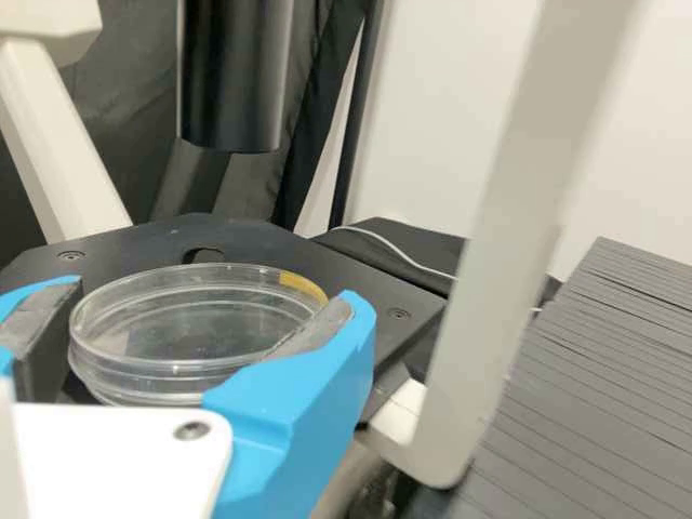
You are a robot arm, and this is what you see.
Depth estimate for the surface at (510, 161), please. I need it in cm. roughly 15.3 cm
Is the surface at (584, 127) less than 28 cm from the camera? yep
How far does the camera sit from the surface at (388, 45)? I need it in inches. roughly 38.4 in
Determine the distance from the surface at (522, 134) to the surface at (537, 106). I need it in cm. roughly 0.9 cm
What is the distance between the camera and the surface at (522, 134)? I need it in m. roughly 0.149 m
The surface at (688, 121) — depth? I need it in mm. roughly 689 mm
